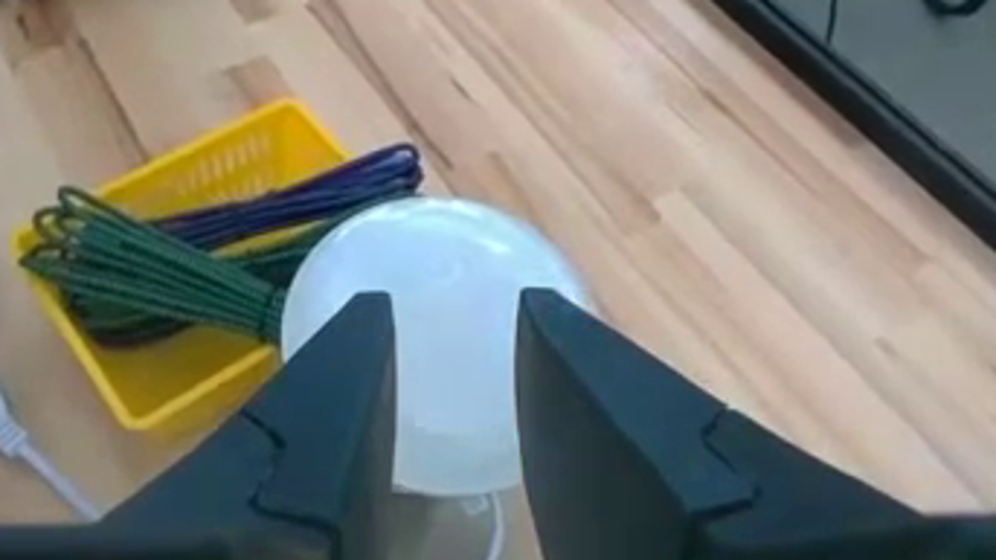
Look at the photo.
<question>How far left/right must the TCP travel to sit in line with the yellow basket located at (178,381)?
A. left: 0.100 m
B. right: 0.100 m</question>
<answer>A. left: 0.100 m</answer>
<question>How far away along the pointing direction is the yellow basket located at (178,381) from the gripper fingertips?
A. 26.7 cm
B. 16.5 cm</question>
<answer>A. 26.7 cm</answer>
